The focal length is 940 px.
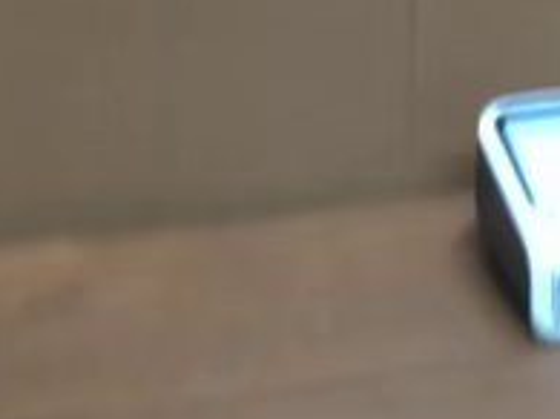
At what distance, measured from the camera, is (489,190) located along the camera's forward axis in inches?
21.36

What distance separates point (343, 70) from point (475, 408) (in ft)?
0.770

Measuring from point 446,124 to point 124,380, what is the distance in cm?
27.4

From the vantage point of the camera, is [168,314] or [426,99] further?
[426,99]

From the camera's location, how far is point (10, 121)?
0.596 metres

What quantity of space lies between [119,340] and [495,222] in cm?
22.7

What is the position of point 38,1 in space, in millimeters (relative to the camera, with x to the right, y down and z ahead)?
(-147, -127, 558)

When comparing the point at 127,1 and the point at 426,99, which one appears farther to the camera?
the point at 426,99

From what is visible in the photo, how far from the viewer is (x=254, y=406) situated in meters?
0.489

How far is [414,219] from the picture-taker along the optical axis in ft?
2.060

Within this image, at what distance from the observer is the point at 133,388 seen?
505mm

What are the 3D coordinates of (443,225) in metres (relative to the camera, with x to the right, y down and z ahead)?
(0.107, 0.010, 0.619)

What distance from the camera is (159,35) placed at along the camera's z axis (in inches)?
22.76

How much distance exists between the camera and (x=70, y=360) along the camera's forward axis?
52.8cm

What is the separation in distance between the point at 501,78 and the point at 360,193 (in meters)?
0.123

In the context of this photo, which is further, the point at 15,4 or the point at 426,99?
the point at 426,99

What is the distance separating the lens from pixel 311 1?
1.895 feet

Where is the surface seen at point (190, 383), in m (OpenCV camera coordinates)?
(-0.048, 0.092, 0.507)

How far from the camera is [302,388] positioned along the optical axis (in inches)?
19.57

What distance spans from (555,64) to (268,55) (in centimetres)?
19.3

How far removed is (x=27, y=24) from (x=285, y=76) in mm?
165
